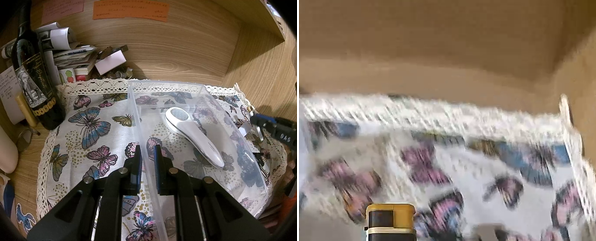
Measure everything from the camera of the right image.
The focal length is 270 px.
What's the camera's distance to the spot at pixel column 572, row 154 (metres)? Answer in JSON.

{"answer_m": 0.258}

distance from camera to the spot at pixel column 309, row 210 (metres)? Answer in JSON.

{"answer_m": 0.189}

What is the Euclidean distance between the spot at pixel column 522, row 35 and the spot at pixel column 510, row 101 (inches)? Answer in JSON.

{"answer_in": 3.9}

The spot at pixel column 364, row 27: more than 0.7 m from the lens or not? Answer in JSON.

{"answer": false}

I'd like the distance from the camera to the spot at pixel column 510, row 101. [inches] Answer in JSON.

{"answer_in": 15.0}

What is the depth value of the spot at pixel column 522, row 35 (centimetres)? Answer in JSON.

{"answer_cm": 32.8}

